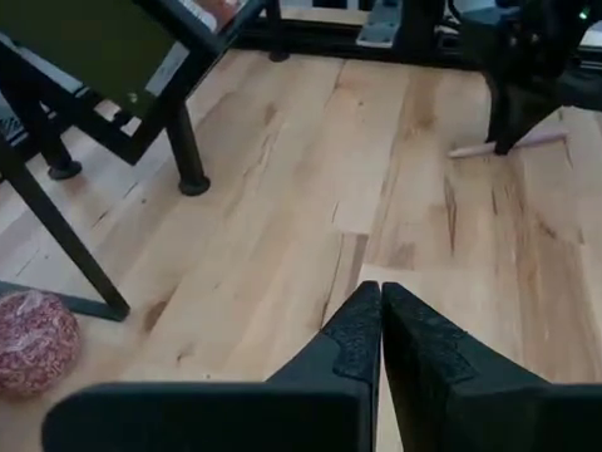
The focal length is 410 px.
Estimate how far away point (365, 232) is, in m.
0.345
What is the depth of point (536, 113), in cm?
36.8
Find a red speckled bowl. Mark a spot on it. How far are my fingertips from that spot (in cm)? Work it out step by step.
Where the fingertips would meet: at (383, 300), depth ≈ 11.0 cm
Red speckled bowl: at (10, 345), depth ≈ 22.9 cm
Ahead = object depth - fingertip depth = 22.9 - 11.0 = 11.9 cm
Right of the fingertips ≈ -20.2 cm
Down from the fingertips ≈ 4.7 cm
Distance = √(ahead² + right² + down²) = √(11.9² + (-20.2)² + 4.7²) = 23.9 cm
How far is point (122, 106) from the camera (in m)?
0.359
